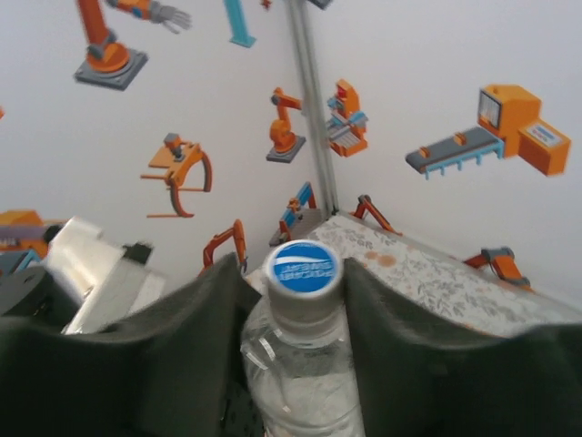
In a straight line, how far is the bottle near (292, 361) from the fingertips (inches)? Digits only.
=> 1.6
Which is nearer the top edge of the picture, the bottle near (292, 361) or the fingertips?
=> the fingertips
